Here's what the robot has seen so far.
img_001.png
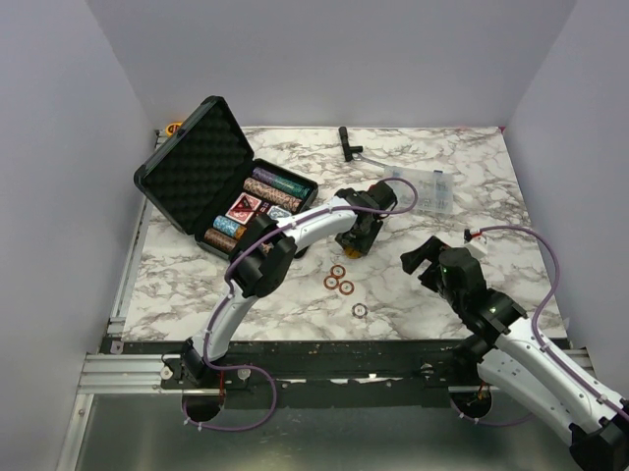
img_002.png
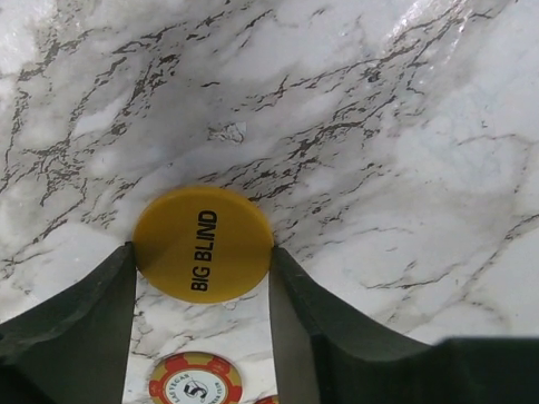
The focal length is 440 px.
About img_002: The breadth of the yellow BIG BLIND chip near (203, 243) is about 1.8 inches.
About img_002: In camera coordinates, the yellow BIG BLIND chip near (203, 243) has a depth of 5.6 inches.
